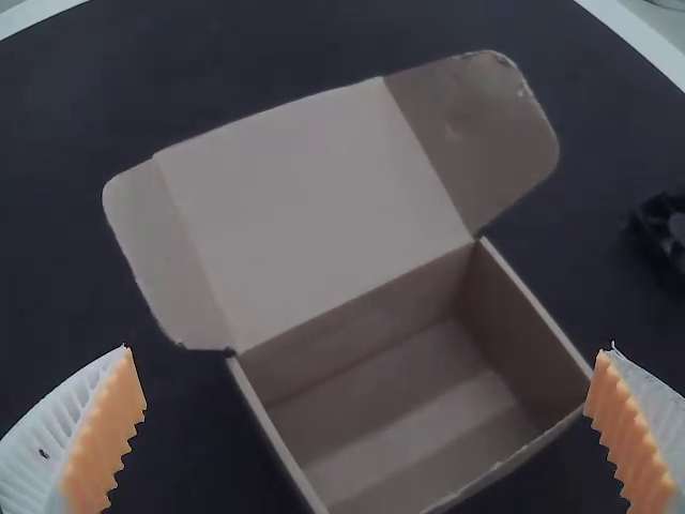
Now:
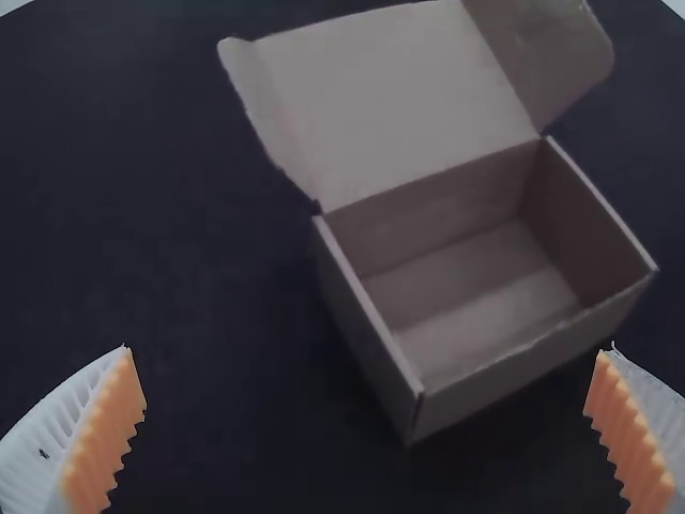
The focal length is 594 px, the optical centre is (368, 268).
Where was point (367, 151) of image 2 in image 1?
[280, 279]
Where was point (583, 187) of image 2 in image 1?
[522, 299]
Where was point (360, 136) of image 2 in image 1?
[272, 262]
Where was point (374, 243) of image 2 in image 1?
[295, 367]
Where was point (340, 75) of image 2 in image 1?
[249, 189]
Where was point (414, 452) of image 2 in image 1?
out of view
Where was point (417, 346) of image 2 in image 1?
[348, 466]
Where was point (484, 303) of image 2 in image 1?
[417, 416]
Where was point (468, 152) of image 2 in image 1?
[392, 269]
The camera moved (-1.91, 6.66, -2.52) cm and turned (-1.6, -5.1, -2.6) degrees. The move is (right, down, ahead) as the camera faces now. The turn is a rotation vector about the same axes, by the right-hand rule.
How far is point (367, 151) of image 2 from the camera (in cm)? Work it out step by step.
In image 1: (280, 279)
Lens distortion: small
With the camera's turn undone = (280, 279) rotated by (1.6, 5.1, 2.6) degrees = (333, 260)
Shift in y = 260 - 151 = 109 px
Pixels from centre = 260 - 268 = -8 px
Depth = (focal length * move down - pixels from centre * move ahead) / shift = (594 * 6.66 - (-8) * (-2.52)) / 109 = (3956.04 - 20.16) / 109 = 3935.88 / 109 = 36.1 cm
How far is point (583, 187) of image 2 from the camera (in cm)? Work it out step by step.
In image 1: (522, 299)
Lens distortion: too large to triangulate
Depth by eye ≈ 36.3 cm
